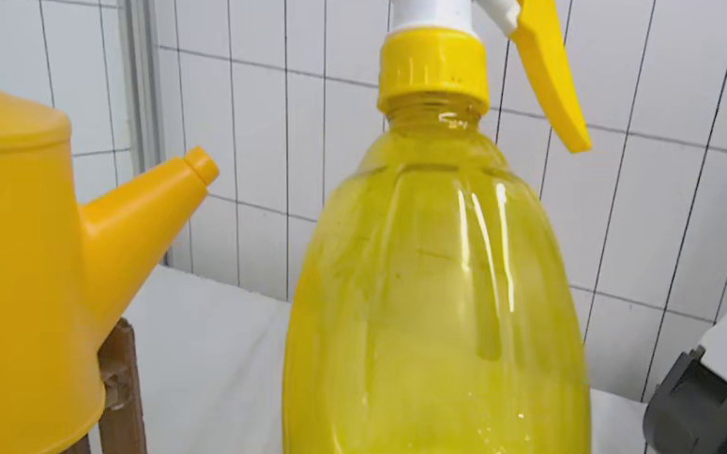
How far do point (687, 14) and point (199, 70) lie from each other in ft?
1.824

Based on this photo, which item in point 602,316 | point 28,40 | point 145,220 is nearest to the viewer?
point 145,220

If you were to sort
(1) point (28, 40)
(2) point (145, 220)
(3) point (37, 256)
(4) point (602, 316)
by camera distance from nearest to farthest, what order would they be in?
(3) point (37, 256) → (2) point (145, 220) → (4) point (602, 316) → (1) point (28, 40)

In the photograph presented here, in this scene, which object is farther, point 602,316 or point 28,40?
point 28,40

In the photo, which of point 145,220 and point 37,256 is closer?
point 37,256

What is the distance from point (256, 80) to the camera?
2.695ft

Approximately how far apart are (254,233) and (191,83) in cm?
18.3

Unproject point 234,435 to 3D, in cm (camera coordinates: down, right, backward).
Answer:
(16.2, -10.4, -51.4)

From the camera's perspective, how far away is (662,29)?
623 millimetres

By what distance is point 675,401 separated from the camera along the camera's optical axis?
0.368 metres

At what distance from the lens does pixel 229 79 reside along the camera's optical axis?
83.4cm

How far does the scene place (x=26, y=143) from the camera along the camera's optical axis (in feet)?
0.742

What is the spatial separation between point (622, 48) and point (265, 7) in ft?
1.318

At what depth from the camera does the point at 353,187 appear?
168mm

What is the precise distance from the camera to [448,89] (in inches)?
6.45

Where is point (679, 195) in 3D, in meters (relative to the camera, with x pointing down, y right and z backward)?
(-0.030, 0.333, -0.638)

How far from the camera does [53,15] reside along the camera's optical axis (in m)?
0.803

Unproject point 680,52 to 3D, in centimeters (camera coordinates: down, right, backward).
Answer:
(-15.7, 31.3, -62.0)

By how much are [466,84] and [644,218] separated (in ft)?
1.859

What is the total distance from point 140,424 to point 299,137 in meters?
0.524

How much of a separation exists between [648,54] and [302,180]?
41.7 cm

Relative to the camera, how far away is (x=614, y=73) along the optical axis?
65.0cm

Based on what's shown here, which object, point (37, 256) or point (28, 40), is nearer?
point (37, 256)
